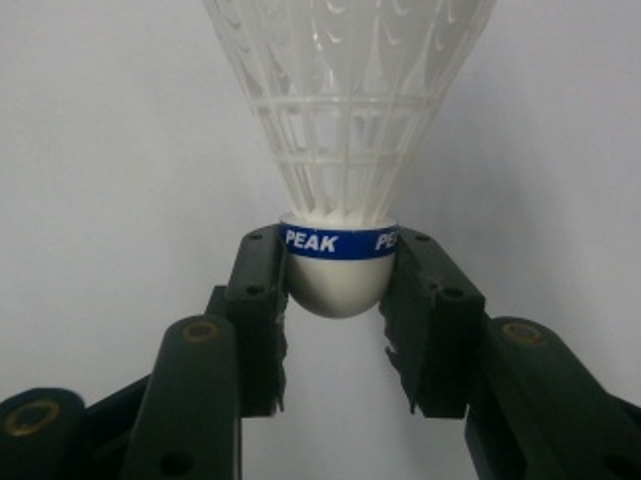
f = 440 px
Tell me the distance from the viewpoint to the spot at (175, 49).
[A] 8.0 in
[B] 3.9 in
[A] 8.0 in

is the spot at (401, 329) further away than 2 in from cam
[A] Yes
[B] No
[A] Yes

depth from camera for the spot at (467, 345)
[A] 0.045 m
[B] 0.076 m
[B] 0.076 m

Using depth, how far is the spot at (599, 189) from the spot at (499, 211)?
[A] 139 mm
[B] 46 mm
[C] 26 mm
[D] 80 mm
[B] 46 mm

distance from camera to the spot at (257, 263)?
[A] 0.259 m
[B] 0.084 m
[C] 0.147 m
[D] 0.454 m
[B] 0.084 m

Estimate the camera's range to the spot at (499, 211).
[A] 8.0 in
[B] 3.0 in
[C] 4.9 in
[A] 8.0 in

